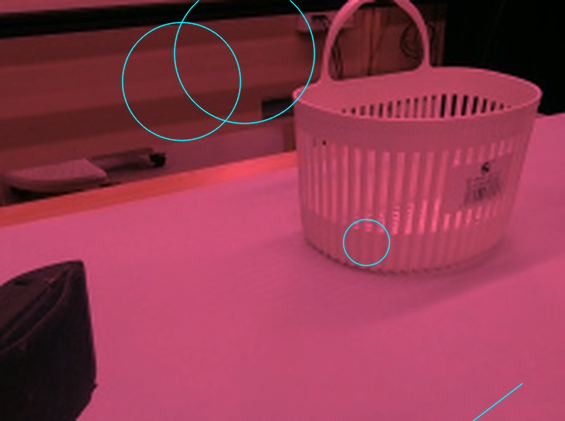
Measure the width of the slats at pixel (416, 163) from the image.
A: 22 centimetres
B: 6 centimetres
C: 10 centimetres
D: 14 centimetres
D

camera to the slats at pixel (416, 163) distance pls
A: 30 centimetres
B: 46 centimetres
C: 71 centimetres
A

